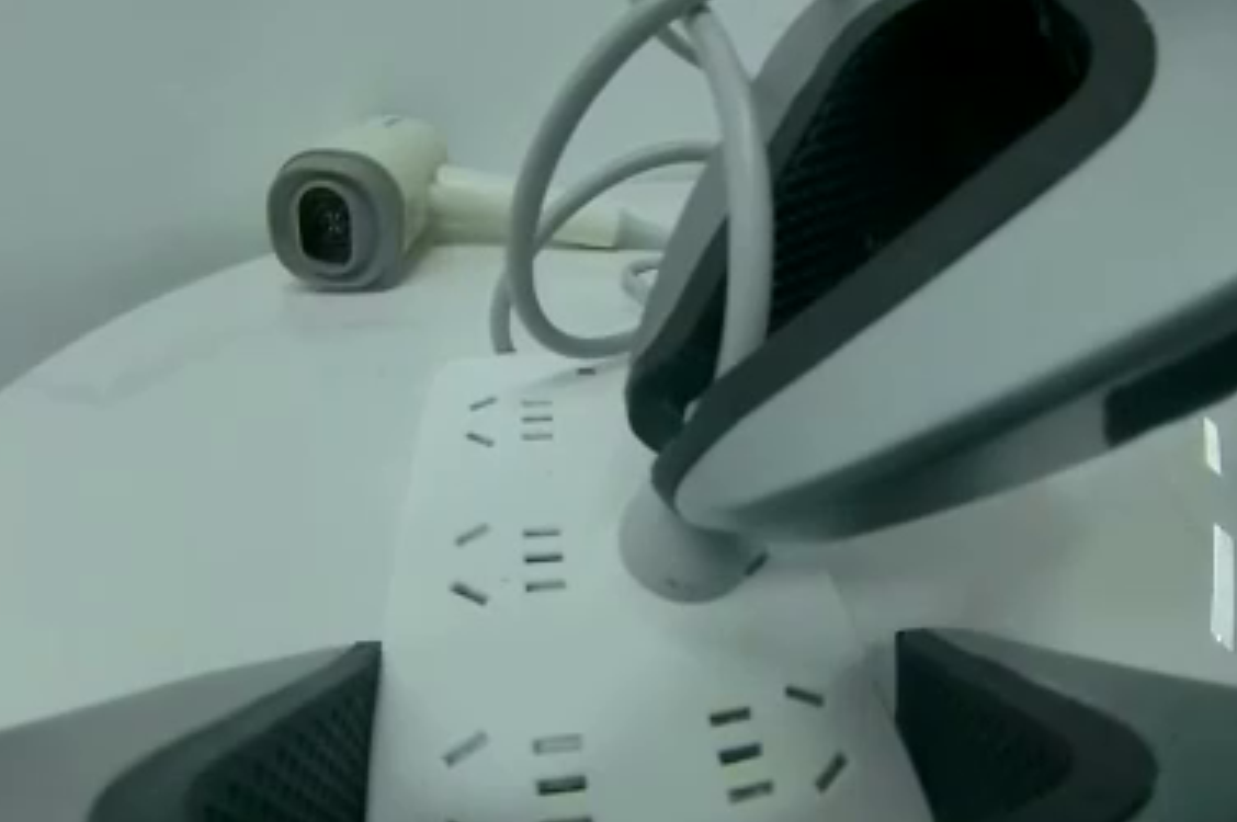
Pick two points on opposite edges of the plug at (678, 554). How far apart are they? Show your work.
True span ≈ 2.4 cm
Endpoints: (624, 520), (730, 587)
Span in the image = √((730 − 624)² + (587 − 520)²) = 125 px
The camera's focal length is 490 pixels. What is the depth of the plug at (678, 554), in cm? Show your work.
Distance = focal length × true span ÷ span in the image = 490 × 2.4 ÷ 125 = 9.4 cm
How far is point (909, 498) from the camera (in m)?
0.063
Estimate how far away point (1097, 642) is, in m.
0.119
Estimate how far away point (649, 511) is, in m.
0.094
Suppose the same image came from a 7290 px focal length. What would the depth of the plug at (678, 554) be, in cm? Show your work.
Distance = focal length × true span ÷ span in the image = 7290 × 2.4 ÷ 125 = 140.0 cm
